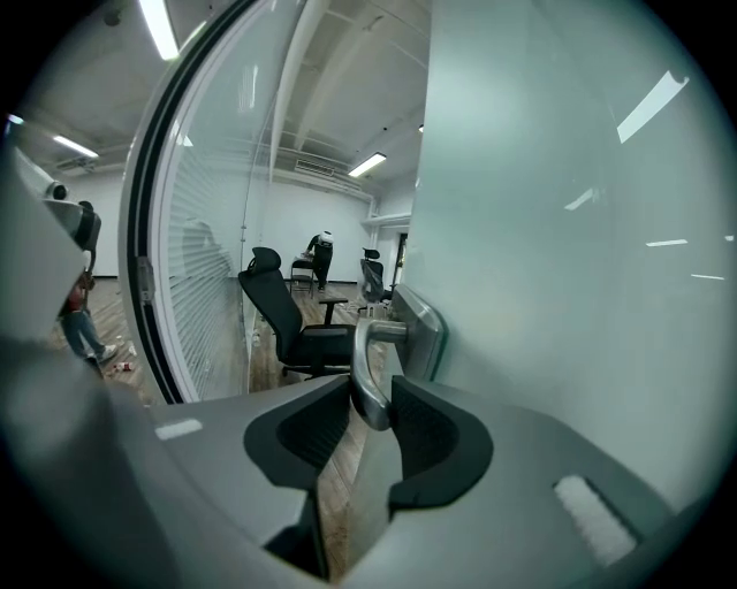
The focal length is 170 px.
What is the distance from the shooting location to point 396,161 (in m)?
3.112

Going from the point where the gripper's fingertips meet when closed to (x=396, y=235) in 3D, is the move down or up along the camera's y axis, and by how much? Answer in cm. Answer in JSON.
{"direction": "up", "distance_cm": 142.9}

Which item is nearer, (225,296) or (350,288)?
(225,296)

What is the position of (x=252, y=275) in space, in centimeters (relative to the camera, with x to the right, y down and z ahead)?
(-67.3, -8.8, 88.7)

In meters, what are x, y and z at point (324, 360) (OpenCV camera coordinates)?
(-0.267, 0.405, 0.953)

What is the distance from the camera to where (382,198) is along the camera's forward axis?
431.0cm

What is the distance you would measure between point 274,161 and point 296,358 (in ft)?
12.246

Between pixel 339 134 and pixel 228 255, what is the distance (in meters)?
3.207

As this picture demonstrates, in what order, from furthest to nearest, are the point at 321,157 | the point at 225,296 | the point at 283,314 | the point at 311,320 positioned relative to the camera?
the point at 321,157 > the point at 311,320 > the point at 283,314 > the point at 225,296

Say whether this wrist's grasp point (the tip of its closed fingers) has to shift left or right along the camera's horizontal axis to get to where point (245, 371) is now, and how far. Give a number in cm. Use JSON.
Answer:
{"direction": "left", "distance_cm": 92.6}

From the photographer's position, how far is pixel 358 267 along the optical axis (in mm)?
2790

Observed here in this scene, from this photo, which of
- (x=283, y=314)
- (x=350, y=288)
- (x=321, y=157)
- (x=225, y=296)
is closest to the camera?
(x=225, y=296)

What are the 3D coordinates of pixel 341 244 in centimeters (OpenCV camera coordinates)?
(-75.4, -121.6, 443.0)

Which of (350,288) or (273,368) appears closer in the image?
(273,368)

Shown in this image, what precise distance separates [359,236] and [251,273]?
4006mm

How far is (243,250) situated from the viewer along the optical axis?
1.067 meters

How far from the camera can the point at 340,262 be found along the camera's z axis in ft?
14.867

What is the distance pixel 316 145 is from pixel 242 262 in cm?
326.9

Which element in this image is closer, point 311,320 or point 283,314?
point 283,314

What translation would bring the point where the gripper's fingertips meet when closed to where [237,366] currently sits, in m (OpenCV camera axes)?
(-0.806, 0.411, 0.764)

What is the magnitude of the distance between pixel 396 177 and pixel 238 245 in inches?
160.61

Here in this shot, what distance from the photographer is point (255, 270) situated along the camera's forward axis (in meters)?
0.876

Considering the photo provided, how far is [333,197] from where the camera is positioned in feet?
13.121

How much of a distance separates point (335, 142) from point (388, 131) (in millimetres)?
1065

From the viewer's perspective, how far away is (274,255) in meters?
1.080

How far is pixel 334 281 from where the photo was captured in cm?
459.2

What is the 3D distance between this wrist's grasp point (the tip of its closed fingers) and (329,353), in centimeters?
95.5
